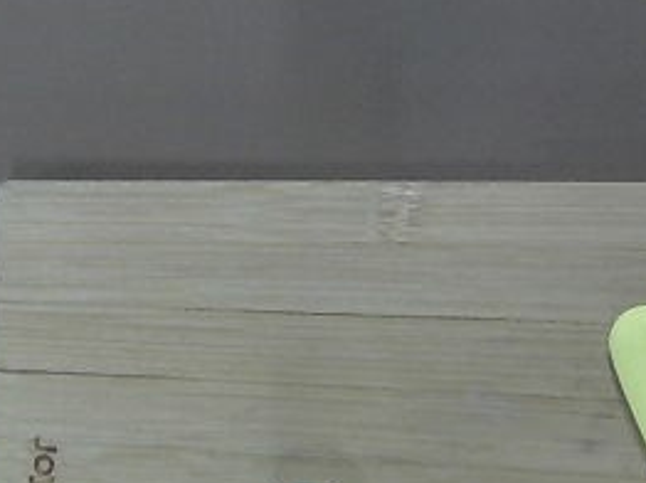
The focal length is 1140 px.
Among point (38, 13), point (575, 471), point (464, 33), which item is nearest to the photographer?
point (575, 471)

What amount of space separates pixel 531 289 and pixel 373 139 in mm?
74

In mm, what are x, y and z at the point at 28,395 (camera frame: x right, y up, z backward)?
(-98, -51, -407)

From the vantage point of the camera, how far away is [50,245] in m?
0.405

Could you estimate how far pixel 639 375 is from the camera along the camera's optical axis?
1.066ft

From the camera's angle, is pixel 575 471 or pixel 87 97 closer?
pixel 575 471

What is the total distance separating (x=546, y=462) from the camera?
34.5cm

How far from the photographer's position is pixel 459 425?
1.164ft

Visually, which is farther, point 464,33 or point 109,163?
point 109,163

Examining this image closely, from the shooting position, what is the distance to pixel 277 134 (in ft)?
1.272

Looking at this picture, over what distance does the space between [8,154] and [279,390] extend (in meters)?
0.135

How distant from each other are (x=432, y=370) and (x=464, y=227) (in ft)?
0.150

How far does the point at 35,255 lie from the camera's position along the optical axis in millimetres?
407

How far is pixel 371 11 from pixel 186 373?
13.4cm

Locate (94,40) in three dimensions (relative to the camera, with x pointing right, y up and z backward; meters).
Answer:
(-0.079, 0.071, -0.412)

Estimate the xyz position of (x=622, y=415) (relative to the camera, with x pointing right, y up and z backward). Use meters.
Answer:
(0.089, -0.052, -0.336)

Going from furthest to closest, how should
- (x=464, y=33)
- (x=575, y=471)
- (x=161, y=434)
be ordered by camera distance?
(x=161, y=434) > (x=464, y=33) > (x=575, y=471)

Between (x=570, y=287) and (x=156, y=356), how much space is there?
0.459 feet

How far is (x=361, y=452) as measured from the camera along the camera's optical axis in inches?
14.43

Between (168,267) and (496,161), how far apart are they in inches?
4.50

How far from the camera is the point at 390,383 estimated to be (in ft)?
1.190

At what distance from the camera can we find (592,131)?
349mm

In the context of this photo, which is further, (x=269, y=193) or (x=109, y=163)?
(x=109, y=163)
